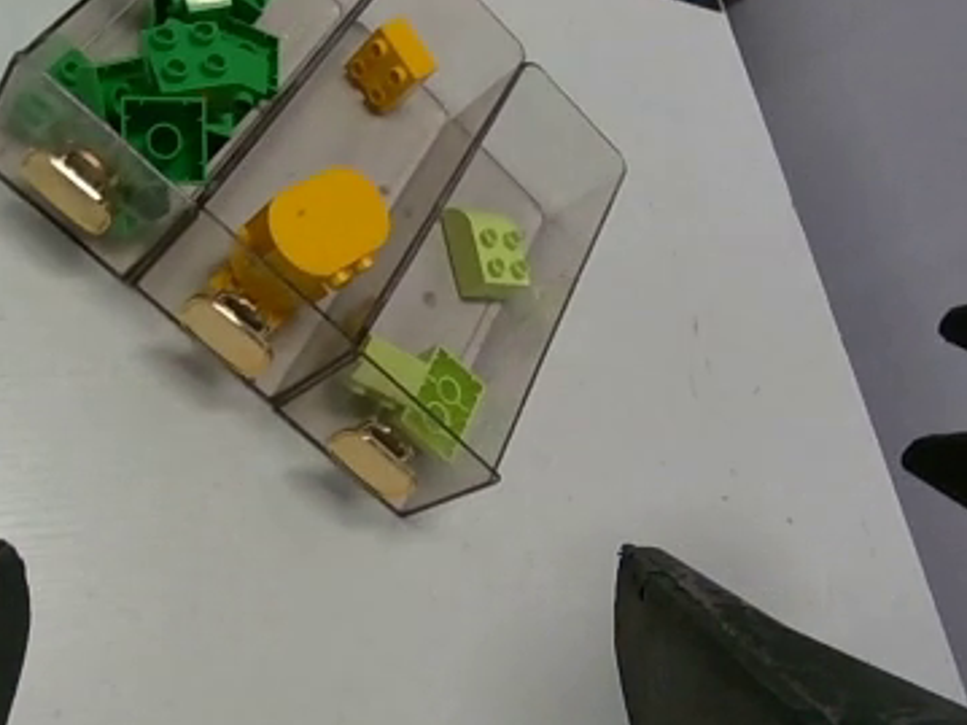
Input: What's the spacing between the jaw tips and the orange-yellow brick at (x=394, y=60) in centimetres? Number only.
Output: 42.3
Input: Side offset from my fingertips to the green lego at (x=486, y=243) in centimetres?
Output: right by 6.9
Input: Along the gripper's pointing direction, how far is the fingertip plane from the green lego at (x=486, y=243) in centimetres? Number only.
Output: 33.3
